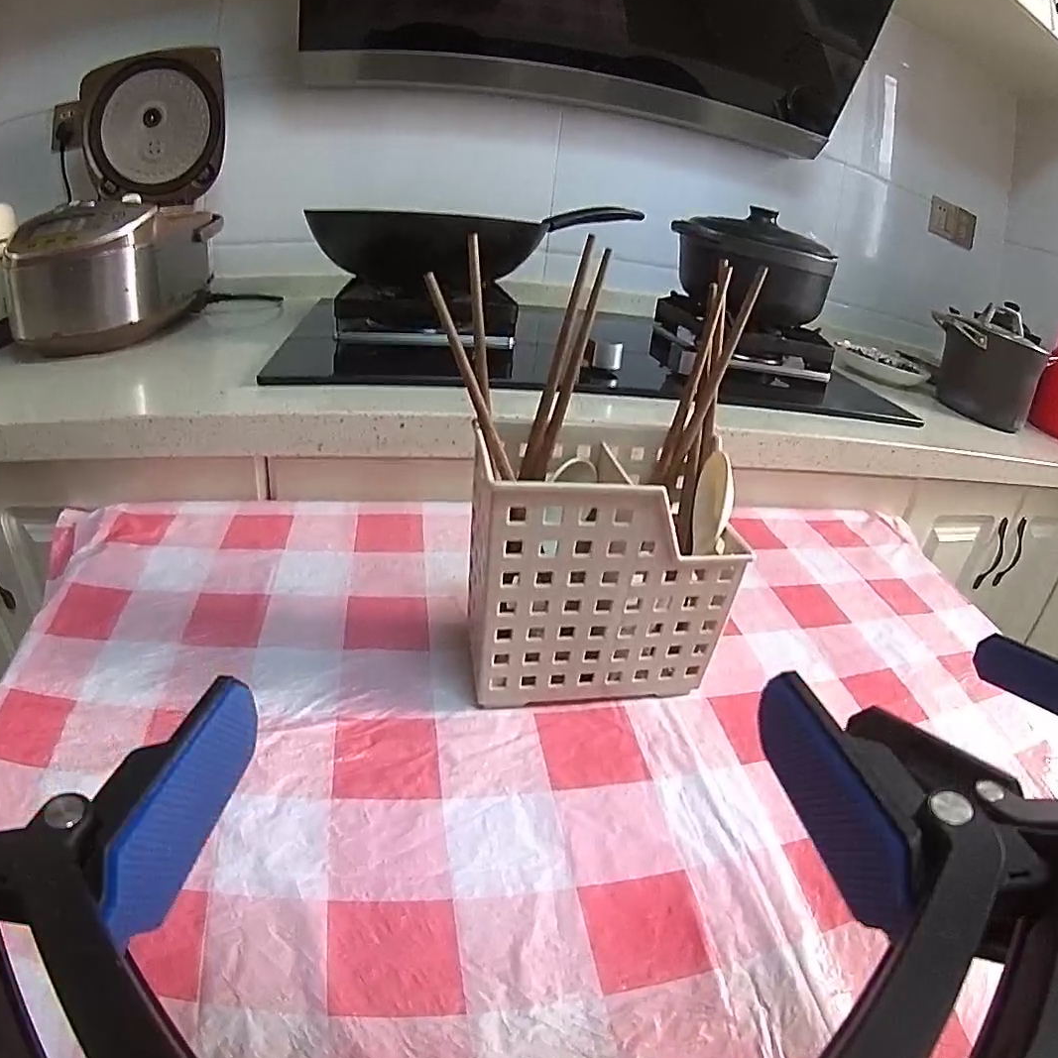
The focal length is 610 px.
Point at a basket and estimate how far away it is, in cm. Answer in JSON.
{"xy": [585, 599], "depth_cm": 30.9}
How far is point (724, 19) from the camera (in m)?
0.665
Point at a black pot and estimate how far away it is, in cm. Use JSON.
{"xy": [750, 240], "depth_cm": 68.1}
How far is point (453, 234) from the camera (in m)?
0.605
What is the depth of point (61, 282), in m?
0.541
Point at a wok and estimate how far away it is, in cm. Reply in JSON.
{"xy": [392, 249], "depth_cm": 62.6}
